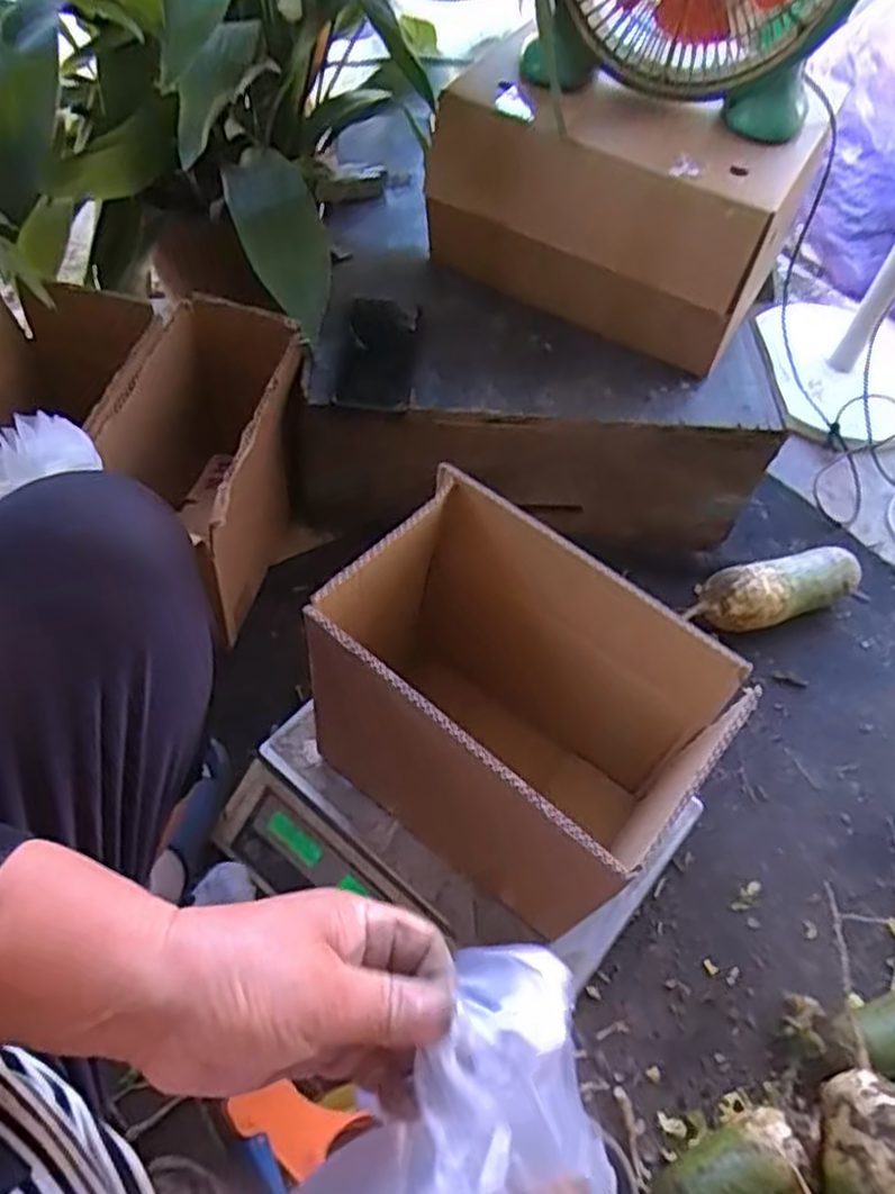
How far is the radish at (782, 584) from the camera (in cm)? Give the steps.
Endpoints: (684, 613), (861, 575)
Real size ≈ 21.9 cm
Size in the image = √((861 − 684)² + (613 − 575)²) = 181 px
Focal length ≈ 810 px
Depth = focal length × real size ÷ size in the image = 810 × 21.9 ÷ 181 = 98.0 cm
